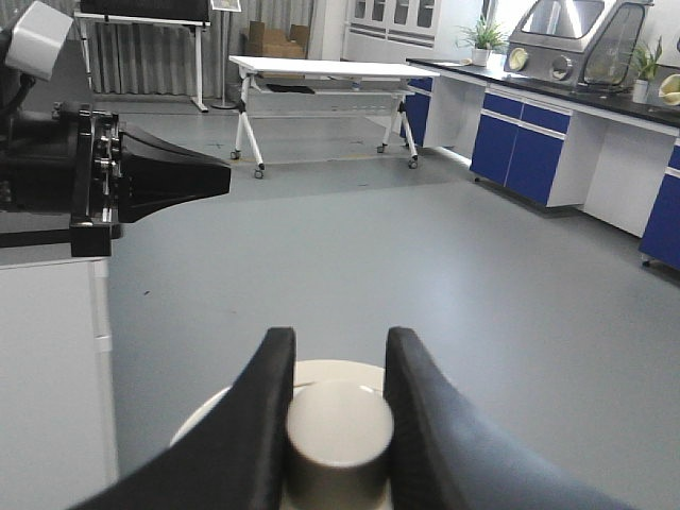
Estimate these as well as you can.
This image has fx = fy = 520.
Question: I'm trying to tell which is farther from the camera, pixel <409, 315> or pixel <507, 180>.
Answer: Pixel <507, 180>.

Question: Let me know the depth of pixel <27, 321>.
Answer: 0.87 metres.

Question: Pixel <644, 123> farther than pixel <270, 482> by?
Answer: 2.58 metres.

